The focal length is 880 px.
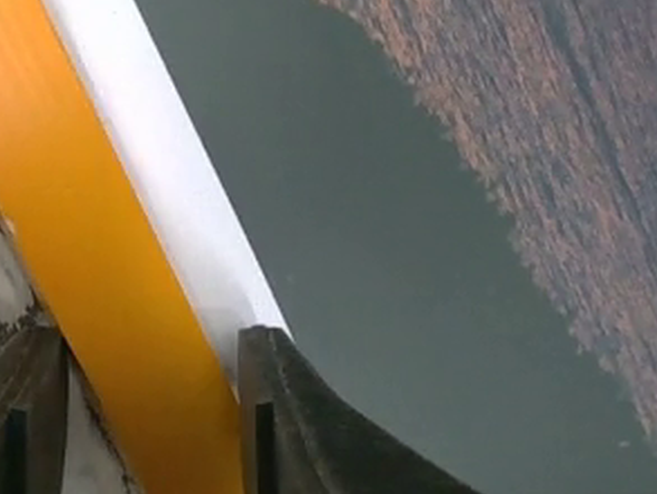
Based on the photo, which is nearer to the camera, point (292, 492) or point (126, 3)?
point (292, 492)

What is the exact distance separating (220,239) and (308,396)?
52 mm

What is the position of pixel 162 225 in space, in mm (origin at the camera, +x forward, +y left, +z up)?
(149, 29, 4)

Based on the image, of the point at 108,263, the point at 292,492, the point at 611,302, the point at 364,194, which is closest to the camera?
the point at 292,492

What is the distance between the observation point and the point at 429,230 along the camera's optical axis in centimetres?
17.1

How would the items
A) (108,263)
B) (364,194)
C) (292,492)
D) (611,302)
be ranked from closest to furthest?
(292,492) → (108,263) → (364,194) → (611,302)

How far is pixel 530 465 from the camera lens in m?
0.183

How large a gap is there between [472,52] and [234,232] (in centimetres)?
5.9

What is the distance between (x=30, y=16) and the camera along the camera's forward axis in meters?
0.130

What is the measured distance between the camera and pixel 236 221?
15.5 centimetres

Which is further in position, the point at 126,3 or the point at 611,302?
the point at 611,302

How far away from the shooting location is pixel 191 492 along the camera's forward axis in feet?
0.487

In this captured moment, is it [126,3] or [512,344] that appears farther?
[512,344]

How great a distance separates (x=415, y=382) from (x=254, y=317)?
0.115ft

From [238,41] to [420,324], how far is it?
2.47 inches

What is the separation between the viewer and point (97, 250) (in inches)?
5.41

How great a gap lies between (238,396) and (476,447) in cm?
5.4

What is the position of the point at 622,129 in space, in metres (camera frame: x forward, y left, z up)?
(0.188, -0.058, 0.024)

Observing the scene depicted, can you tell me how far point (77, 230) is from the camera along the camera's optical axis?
5.35 inches

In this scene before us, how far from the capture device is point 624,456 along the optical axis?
0.192m

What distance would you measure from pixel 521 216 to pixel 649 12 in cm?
5.1

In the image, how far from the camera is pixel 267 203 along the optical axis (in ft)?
0.516

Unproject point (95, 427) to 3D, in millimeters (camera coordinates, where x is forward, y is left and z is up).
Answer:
(156, 42, -33)
